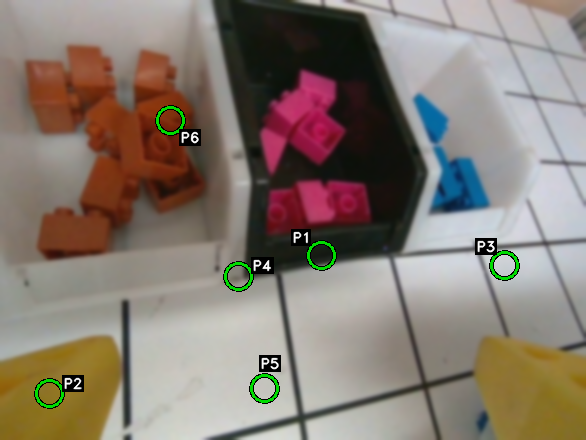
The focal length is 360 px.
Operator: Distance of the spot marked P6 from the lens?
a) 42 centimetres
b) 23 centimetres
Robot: b) 23 centimetres
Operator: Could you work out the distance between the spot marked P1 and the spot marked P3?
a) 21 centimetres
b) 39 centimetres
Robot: a) 21 centimetres
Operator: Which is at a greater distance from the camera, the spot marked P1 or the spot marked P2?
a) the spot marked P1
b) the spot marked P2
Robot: a) the spot marked P1
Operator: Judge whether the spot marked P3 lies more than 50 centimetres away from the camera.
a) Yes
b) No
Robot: b) No
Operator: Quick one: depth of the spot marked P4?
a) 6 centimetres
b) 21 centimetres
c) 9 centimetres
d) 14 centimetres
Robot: b) 21 centimetres
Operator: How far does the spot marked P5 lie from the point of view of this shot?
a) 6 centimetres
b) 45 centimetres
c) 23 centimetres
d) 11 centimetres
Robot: c) 23 centimetres
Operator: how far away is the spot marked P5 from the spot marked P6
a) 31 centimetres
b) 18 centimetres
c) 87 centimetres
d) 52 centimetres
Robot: b) 18 centimetres
